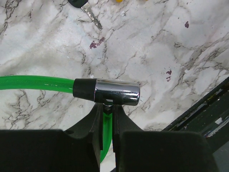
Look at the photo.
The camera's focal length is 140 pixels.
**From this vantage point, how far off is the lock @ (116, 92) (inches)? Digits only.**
5

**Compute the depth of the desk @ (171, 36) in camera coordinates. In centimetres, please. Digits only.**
22

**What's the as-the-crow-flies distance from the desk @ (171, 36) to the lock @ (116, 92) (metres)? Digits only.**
0.16

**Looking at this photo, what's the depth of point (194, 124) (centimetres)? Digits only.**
30

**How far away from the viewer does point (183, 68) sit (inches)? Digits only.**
10

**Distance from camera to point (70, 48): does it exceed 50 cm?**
No.

